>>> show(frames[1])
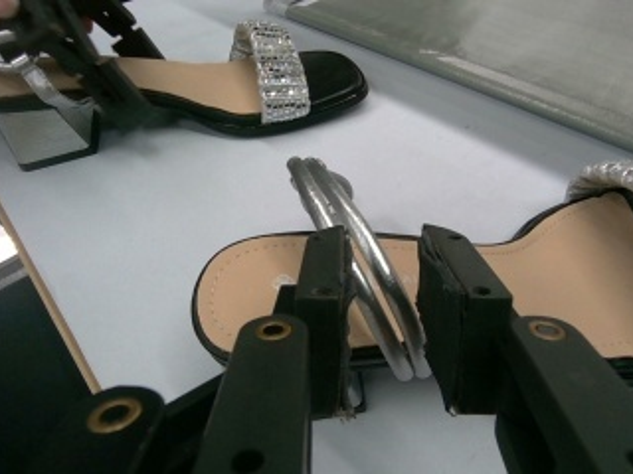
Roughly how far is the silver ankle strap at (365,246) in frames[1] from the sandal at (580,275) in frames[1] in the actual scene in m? 0.119 m.
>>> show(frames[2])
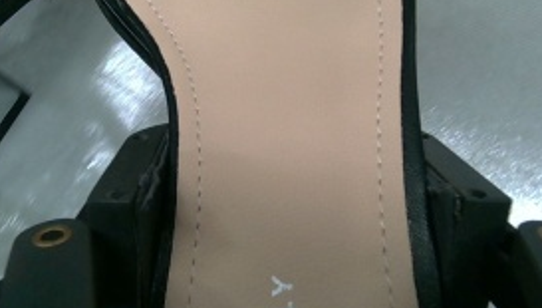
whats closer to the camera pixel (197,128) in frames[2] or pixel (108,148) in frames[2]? Pixel (197,128) in frames[2].
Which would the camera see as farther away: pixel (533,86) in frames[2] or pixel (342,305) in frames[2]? Pixel (533,86) in frames[2].
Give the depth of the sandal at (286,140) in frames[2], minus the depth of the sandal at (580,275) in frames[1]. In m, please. -0.095 m.
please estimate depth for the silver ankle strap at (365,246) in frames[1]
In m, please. 0.100 m.
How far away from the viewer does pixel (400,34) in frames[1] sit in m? 0.358 m.
